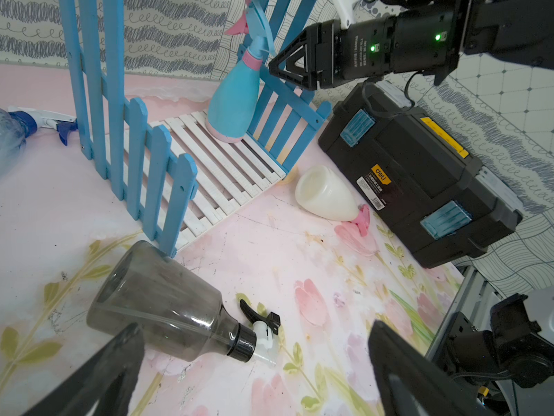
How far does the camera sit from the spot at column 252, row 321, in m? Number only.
0.299
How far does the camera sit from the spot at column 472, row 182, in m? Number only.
0.476
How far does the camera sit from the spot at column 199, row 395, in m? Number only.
0.242
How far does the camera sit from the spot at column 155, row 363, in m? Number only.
0.237
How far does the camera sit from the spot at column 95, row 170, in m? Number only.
0.313
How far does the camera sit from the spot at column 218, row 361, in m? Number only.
0.267
